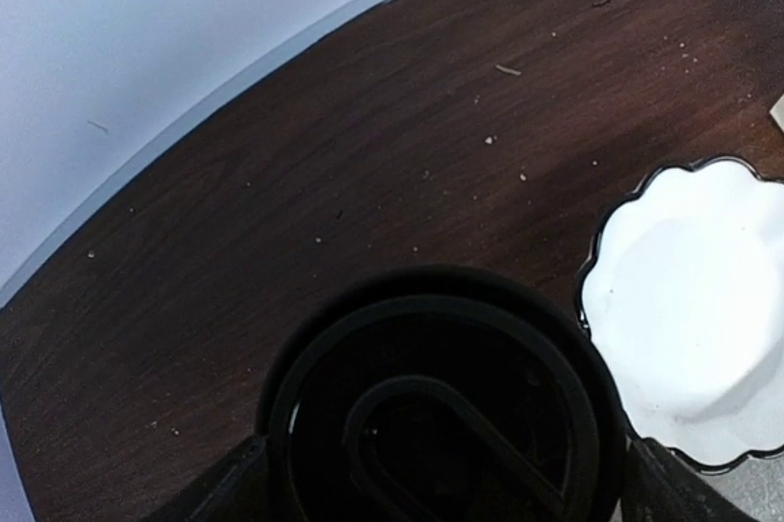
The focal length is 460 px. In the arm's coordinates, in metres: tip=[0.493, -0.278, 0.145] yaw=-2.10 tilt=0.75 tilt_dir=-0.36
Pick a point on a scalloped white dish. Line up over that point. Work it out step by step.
Scalloped white dish: at (713, 310)
Where the gripper would land: (451, 469)
Gap right in the picture ≈ 0.114 m
Gap up in the picture ≈ 0.047 m
Picture right, in the arm's axes = (cos(yaw), sin(yaw)) = (cos(-2.10), sin(-2.10)) = (-0.505, -0.863)
Picture up, in the arm's axes = (-sin(yaw), cos(yaw)) = (0.863, -0.505)
Move = gap right × picture right + gap up × picture up = 0.114 × (-0.505, -0.863) + 0.047 × (0.863, -0.505) = (-0.017, -0.122) m
New position = tip + move = (0.493, -0.278) + (-0.017, -0.122) = (0.476, -0.400) m
Distance to move = √((-0.017)² + (-0.122)²) = 0.123 m
Already lined up (within 0.02 m)? 0.123 ≥ 0.02, so no
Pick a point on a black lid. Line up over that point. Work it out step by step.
Black lid: at (438, 409)
Where the gripper would land: (451, 469)
Gap right in the picture ≈ -0.001 m
Gap up in the picture ≈ 0.014 m
Picture right, in the arm's axes = (cos(yaw), sin(yaw)) = (cos(-2.10), sin(-2.10)) = (-0.505, -0.863)
Picture up, in the arm's axes = (-sin(yaw), cos(yaw)) = (0.863, -0.505)
Move = gap right × picture right + gap up × picture up = -0.001 × (-0.505, -0.863) + 0.014 × (0.863, -0.505) = (0.013, -0.006) m
New position = tip + move = (0.493, -0.278) + (0.013, -0.006) = (0.506, -0.284) m
Distance to move = √(0.013² + (-0.006)²) = 0.014 m
Already lined up (within 0.02 m)? 0.014 < 0.02, so yes
